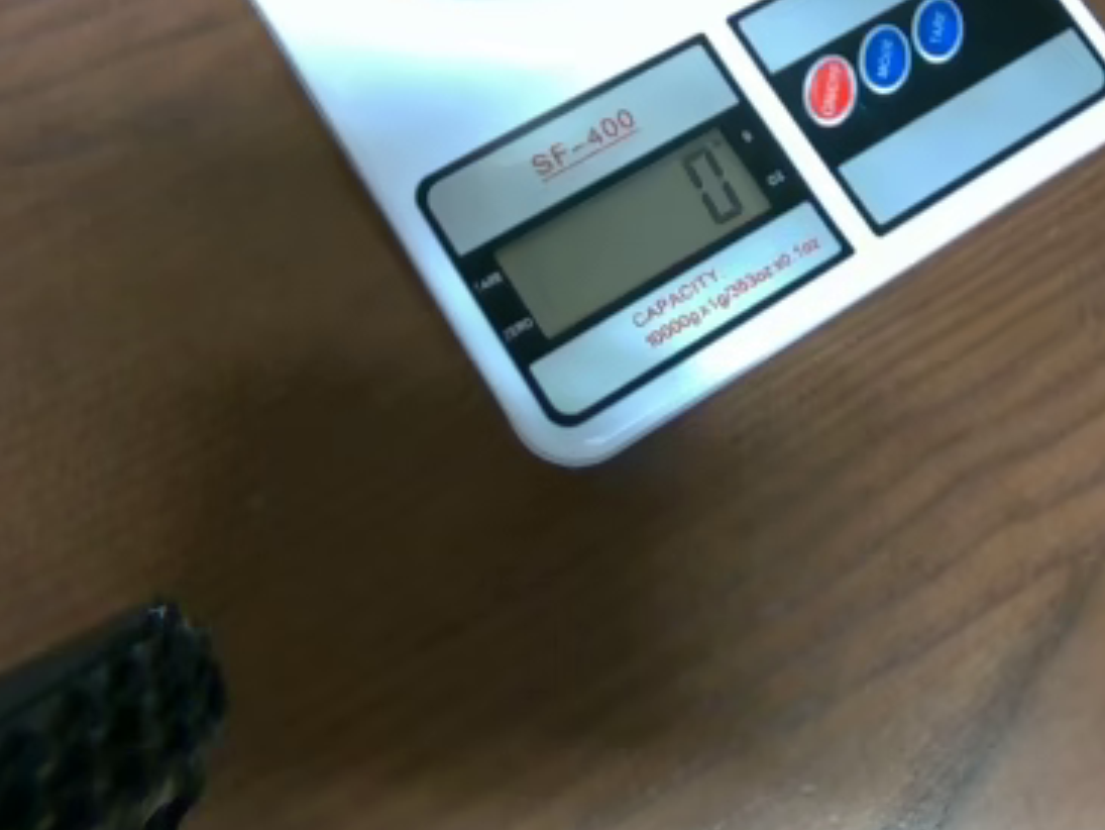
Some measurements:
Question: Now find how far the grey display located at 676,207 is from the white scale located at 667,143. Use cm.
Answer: ~1.3 cm

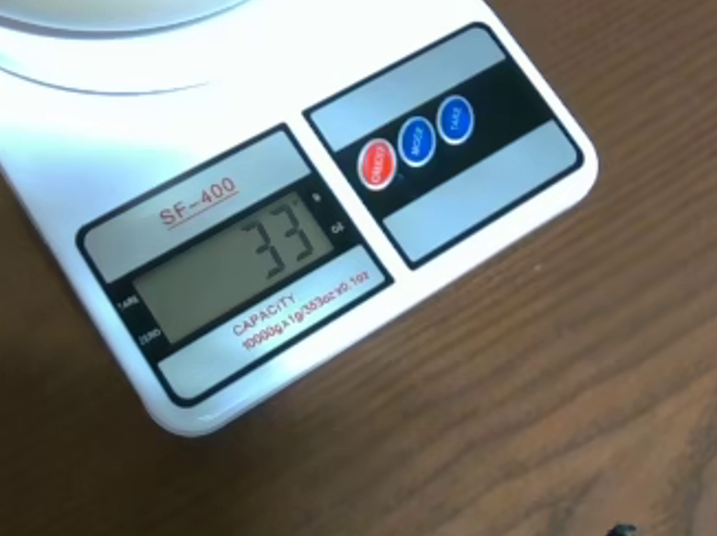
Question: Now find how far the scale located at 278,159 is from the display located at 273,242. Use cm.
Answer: ~2.5 cm

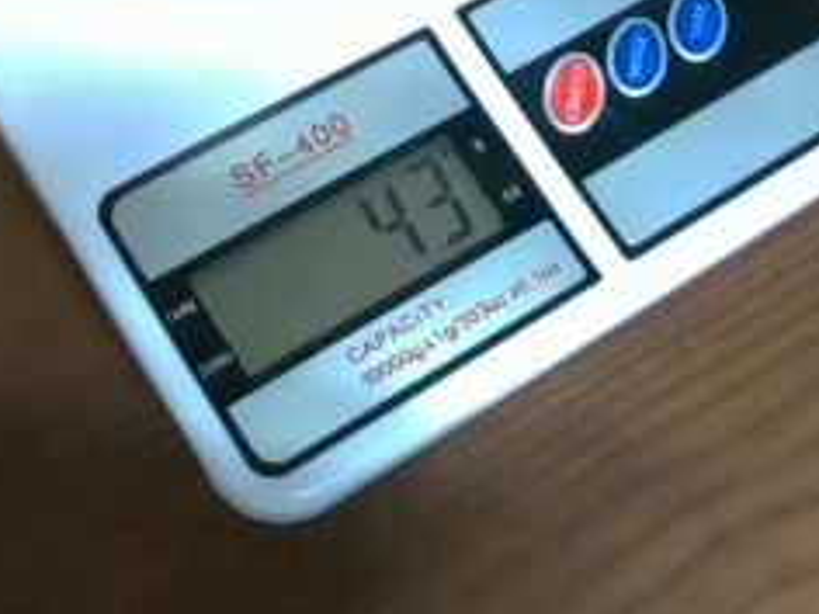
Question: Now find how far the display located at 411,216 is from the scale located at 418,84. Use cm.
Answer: ~2.5 cm

